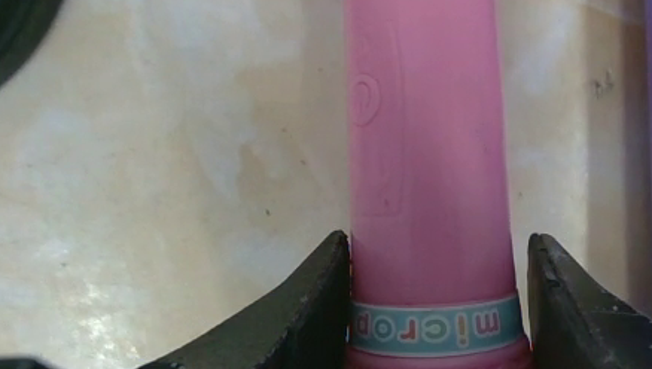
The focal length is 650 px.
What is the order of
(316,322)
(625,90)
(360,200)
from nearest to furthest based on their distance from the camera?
(316,322) < (360,200) < (625,90)

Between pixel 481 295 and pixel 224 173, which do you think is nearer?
pixel 481 295

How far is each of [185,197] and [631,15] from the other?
121 millimetres

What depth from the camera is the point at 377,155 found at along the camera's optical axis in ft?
0.40

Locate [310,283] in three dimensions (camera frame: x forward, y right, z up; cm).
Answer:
(11.4, -0.2, -1.7)

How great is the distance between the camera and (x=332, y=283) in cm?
11.7

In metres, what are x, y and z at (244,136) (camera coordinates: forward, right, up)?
(0.163, -0.019, 0.012)

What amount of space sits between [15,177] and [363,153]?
0.09m

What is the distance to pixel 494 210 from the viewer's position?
0.12 m

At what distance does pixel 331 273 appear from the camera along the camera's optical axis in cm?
11.9

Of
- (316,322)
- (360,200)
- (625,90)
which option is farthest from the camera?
(625,90)

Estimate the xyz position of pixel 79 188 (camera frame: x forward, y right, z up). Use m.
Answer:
(0.167, -0.058, -0.001)

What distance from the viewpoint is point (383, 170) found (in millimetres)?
122

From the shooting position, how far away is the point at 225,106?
0.535 feet

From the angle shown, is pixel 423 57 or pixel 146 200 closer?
pixel 423 57

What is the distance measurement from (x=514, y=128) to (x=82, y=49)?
10.6cm

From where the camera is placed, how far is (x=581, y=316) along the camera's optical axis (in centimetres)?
9.2

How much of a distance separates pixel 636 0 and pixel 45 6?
5.64 inches

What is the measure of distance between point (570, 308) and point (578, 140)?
73 mm

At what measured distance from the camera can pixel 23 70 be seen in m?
0.17

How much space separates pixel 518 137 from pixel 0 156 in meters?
0.12

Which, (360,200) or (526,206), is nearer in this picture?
(360,200)

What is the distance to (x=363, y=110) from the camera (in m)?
0.13
